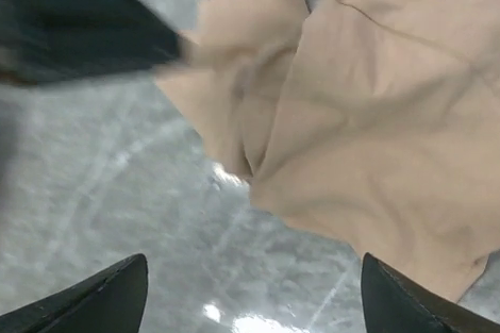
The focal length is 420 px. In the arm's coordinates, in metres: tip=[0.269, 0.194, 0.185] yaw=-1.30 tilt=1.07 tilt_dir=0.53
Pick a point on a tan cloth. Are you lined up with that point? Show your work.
Tan cloth: pixel (413, 123)
Going straight down, the gripper lands at: (366, 269)
Error right in the image ≈ 0.038 m
Error up in the image ≈ 0.107 m
Image right, in the arm's axes = (cos(yaw), sin(yaw)) = (cos(-1.30), sin(-1.30)) = (0.267, -0.964)
Image up, in the arm's axes = (-sin(yaw), cos(yaw)) = (0.964, 0.267)
Move = error right × image right + error up × image up = 0.038 × (0.267, -0.964) + 0.107 × (0.964, 0.267) = (0.113, -0.008) m
Goal = tip + move = (0.269, 0.194) + (0.113, -0.008) = (0.382, 0.186) m
Distance to move = √(0.113² + (-0.008)²) = 0.113 m
Lined up (within 0.02 m)? 0.113 ≥ 0.02, so no
